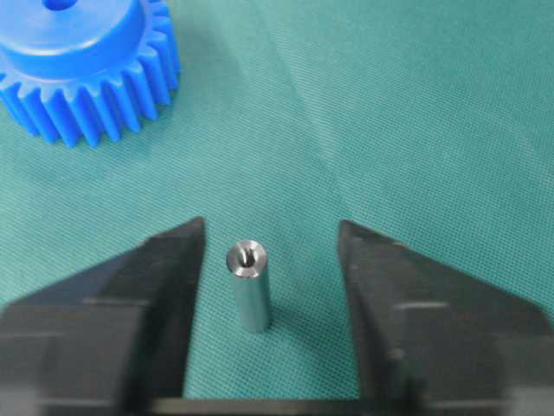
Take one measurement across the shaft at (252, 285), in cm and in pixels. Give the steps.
Physical size ≈ 1.0 cm
Edge pixels: (233, 287), (268, 284)
Size in pixels = √((268 − 233)² + (287 − 284)²) = 35 px
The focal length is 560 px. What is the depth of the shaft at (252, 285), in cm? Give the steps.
Depth = focal length × physical size ÷ size in pixels = 560 × 1.0 ÷ 35 = 16.0 cm
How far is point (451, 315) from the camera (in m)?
0.09
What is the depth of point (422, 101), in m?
0.24
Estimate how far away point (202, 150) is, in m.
0.23
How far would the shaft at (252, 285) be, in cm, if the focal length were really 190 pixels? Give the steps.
Depth = focal length × physical size ÷ size in pixels = 190 × 1.0 ÷ 35 = 5.4 cm
